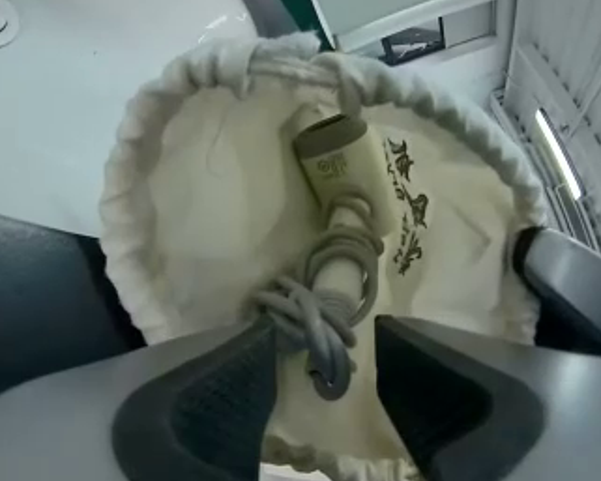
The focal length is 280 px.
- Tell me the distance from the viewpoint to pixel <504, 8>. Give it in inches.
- 82.1 inches
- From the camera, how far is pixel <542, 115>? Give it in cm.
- 237.5 centimeters
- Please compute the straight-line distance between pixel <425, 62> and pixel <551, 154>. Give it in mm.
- 2143 millimeters
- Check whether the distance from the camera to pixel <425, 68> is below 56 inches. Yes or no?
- no
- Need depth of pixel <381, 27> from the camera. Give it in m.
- 2.486 meters
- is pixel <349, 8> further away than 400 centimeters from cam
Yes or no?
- no
